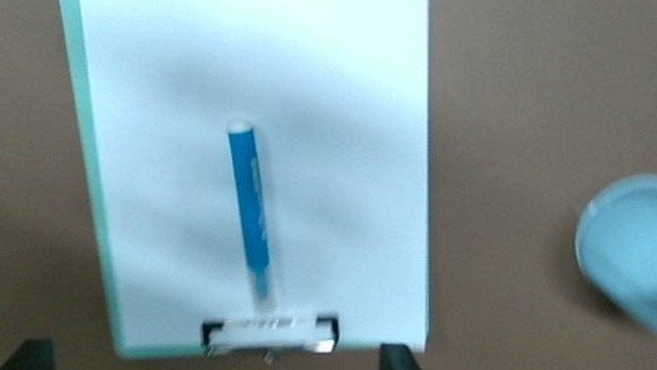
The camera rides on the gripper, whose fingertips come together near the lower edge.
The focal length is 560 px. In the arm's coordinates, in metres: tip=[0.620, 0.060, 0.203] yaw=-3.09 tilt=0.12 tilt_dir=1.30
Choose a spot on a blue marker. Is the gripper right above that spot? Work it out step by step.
Blue marker: pixel (241, 136)
Going straight down, the gripper lands at: (250, 178)
Offset right in the image ~ -0.005 m
Offset up in the image ~ 0.027 m
Image right, in the arm's axes = (cos(yaw), sin(yaw)) = (cos(-3.09), sin(-3.09)) = (-0.999, -0.052)
Image up, in the arm's axes = (-sin(yaw), cos(yaw)) = (0.052, -0.999)
Move = offset right * image right + offset up * image up = -0.005 * (-0.999, -0.052) + 0.027 * (0.052, -0.999) = (0.006, -0.027) m
New position = tip + move = (0.620, 0.060) + (0.006, -0.027) = (0.626, 0.033) m
Distance to move = sqrt(0.006**2 + (-0.027)**2) = 0.028 m
Lined up (within 0.02 m)? 0.028 >= 0.02, so no
